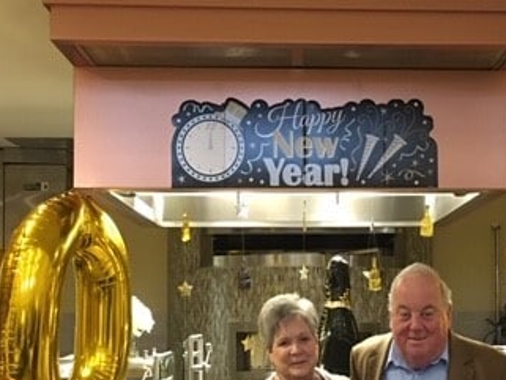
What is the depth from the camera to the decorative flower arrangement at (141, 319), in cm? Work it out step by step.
Edge pixels: (136, 296), (137, 337)
Real size across the line of sight ≈ 15.7 cm
Size in the image = √((137 − 136)² + (337 − 296)²) = 41 px
Focal length ≈ 850 px
Distance from the camera = focal length × real size ÷ size in the image = 850 × 15.7 ÷ 41 = 325.5 cm
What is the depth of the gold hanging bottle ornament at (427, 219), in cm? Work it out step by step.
Edge pixels: (427, 205), (425, 238)
Real size across the line of sight ≈ 11.9 cm
Size in the image = √((427 − 425)² + (238 − 205)²) = 33 px
Distance from the camera = focal length × real size ÷ size in the image = 850 × 11.9 ÷ 33 = 306.5 cm
